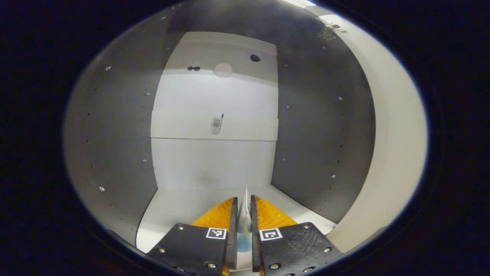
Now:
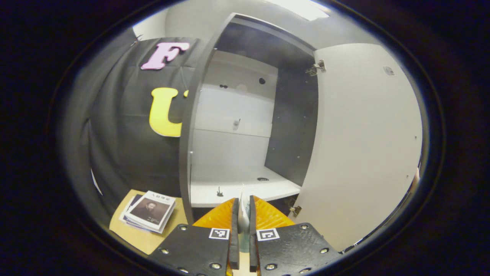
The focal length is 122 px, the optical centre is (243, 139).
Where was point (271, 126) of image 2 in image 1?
[277, 123]
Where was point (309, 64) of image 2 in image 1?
[317, 27]
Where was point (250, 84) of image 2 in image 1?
[236, 63]
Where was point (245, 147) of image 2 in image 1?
[238, 161]
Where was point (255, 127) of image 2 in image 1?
[251, 126]
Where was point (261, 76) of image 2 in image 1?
[252, 52]
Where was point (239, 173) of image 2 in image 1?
hidden
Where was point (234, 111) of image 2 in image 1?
[212, 102]
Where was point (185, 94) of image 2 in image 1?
hidden
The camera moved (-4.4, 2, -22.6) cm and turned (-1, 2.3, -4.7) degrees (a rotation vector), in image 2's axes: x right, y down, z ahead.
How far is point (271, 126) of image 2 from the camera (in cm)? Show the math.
Same point in image 1: (277, 123)
Lens distortion: small
Corrected for the turn = (277, 123) rotated by (1, -2.3, 4.7) degrees = (273, 124)
Disparity in x = 273 - 271 = 2 px, too small to triangulate
Depth by eye ≈ 59.6 cm
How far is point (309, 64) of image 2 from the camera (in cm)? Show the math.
Same point in image 1: (317, 27)
Lens distortion: too large to triangulate
Depth by eye ≈ 35.8 cm
